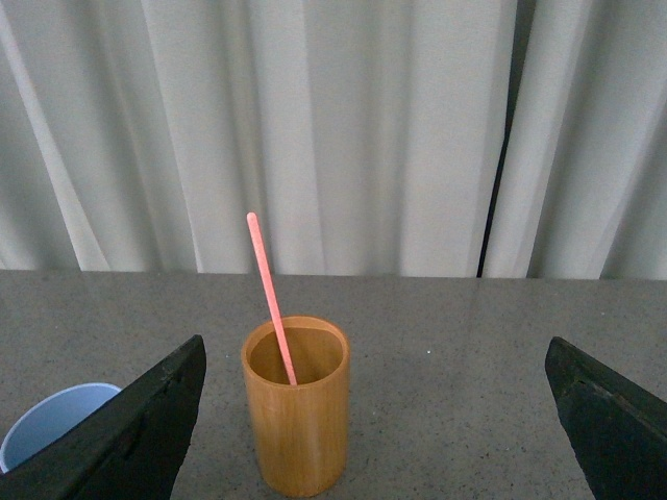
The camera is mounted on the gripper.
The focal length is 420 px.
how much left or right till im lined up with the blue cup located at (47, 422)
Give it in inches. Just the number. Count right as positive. -8.5
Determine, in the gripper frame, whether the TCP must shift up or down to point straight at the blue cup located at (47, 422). down
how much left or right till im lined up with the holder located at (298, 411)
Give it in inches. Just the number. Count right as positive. -1.3
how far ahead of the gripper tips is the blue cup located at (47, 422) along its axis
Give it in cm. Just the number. 12.0
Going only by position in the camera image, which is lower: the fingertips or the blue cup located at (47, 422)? the blue cup located at (47, 422)
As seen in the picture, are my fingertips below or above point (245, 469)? above
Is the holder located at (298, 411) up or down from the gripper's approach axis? down
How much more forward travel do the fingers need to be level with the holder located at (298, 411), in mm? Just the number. 118
